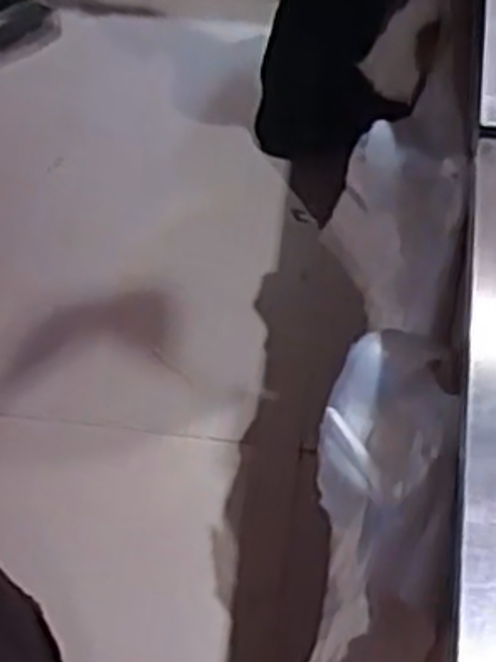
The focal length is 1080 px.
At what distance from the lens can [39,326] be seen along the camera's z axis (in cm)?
162.9

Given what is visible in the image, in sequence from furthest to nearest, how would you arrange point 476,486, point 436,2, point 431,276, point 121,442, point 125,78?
1. point 125,78
2. point 121,442
3. point 436,2
4. point 431,276
5. point 476,486

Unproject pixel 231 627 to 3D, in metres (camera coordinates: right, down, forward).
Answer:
(-0.022, 0.391, 1.410)

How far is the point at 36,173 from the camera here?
1.722 meters

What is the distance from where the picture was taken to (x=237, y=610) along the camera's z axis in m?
1.416

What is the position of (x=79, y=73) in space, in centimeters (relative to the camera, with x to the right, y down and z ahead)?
(-26.9, -41.3, 177.7)

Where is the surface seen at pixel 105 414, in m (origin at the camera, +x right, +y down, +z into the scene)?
(-0.202, 0.119, 1.541)

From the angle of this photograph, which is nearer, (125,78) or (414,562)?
(414,562)

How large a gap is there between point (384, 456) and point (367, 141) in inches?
13.93

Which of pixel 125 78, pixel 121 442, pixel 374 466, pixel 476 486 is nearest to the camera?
pixel 476 486

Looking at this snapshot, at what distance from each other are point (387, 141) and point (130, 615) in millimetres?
754

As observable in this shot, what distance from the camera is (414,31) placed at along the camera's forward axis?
49.07 inches

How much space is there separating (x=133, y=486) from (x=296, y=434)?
23.8 centimetres

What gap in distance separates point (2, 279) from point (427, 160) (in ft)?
2.895

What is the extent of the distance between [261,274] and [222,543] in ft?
1.362

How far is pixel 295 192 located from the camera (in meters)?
1.680

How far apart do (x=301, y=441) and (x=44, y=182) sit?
0.597 m

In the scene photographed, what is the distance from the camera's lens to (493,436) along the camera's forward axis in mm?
669

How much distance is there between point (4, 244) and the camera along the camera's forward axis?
168.6 centimetres

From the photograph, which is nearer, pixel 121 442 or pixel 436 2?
pixel 436 2

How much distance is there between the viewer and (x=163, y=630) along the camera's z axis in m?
1.432

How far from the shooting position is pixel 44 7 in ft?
5.942
